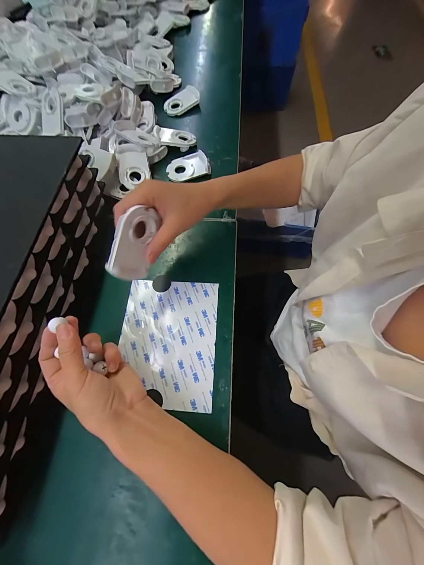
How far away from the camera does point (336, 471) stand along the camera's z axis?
38.0cm

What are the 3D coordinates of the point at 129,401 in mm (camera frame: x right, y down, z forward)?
(-83, 120, 215)

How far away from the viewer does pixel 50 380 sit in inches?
8.80

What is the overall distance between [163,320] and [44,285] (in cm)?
15.6

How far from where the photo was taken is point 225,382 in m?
0.28

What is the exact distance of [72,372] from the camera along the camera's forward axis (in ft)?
0.64

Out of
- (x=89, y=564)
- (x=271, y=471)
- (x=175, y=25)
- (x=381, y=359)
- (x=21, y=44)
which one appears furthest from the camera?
(x=175, y=25)

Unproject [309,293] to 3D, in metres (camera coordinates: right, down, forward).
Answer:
(0.134, 0.015, 0.294)

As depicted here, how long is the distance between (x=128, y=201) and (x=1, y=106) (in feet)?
1.65

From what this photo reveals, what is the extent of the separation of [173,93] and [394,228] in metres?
0.64

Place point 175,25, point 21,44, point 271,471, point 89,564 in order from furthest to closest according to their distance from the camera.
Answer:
point 175,25 > point 21,44 > point 271,471 > point 89,564

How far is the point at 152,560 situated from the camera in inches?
8.79

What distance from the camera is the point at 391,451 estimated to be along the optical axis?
17.3cm

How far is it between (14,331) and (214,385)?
0.23 m

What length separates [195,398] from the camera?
275 mm

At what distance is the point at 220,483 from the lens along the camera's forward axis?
209mm

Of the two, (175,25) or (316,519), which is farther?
(175,25)

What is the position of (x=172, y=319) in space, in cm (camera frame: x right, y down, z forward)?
(-5.9, 5.4, 31.5)

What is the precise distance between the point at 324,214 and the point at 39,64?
2.030ft

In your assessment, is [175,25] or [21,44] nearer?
[21,44]

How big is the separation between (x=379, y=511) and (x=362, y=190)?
28.8 cm

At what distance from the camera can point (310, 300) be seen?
0.975 ft

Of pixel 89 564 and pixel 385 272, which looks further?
pixel 89 564
